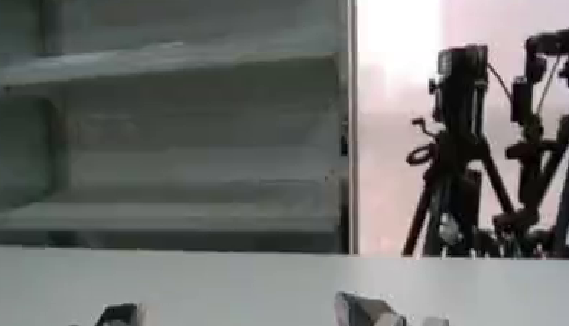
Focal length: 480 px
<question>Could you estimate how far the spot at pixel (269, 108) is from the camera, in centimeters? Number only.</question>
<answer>138.2</answer>
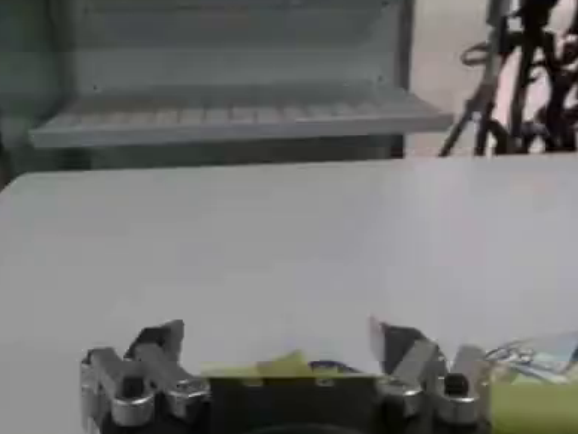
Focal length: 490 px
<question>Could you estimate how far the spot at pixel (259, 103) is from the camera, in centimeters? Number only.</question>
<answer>117.6</answer>
